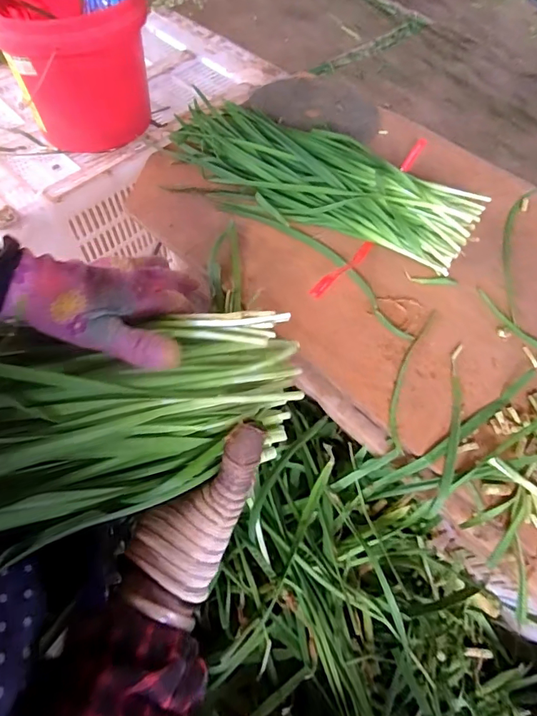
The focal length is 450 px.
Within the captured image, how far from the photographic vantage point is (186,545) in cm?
32.5

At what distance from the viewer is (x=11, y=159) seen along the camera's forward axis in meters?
0.611

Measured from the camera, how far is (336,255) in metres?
0.533

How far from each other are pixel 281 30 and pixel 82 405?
1717 millimetres

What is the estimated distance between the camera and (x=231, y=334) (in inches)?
13.40

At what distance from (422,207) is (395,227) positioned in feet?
0.125

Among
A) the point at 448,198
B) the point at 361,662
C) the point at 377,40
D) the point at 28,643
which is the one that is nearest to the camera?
the point at 28,643

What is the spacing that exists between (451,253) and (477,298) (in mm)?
63

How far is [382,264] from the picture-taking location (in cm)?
53.5

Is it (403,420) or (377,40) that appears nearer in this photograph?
(403,420)

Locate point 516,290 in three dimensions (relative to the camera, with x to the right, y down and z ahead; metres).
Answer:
(0.291, -0.085, 0.539)

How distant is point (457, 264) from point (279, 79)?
18.19 inches

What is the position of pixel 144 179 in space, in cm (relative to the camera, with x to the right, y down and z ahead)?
(-17.7, -25.5, 59.6)

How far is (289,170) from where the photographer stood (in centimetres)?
56.4

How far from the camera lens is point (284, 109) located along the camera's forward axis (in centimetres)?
67.6

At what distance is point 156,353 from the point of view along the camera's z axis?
0.299m

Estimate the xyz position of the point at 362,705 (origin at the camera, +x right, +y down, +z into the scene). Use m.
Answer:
(0.071, 0.261, 0.413)

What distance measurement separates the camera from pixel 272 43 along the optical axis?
1446 millimetres

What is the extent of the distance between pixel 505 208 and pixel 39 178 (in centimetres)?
64.8

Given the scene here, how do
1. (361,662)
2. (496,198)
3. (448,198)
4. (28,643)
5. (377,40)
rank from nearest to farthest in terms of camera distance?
(28,643) → (361,662) → (448,198) → (496,198) → (377,40)

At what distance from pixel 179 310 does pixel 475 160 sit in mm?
528

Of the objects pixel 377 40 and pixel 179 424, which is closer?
pixel 179 424

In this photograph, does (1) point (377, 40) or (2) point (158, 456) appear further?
(1) point (377, 40)
